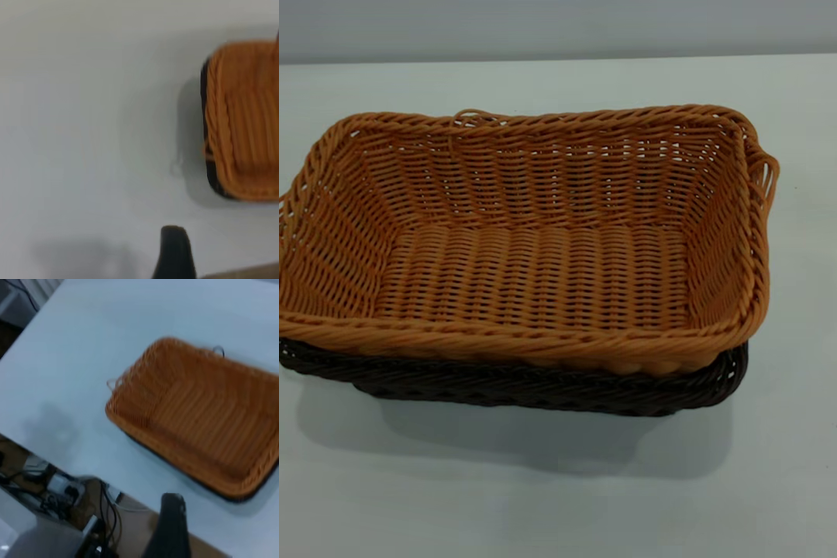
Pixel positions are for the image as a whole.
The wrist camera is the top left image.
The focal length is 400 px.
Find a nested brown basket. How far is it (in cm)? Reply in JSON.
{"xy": [272, 118], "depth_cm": 57.4}
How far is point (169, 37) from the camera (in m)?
0.662
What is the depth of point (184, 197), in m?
0.590
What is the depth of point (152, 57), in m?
0.651
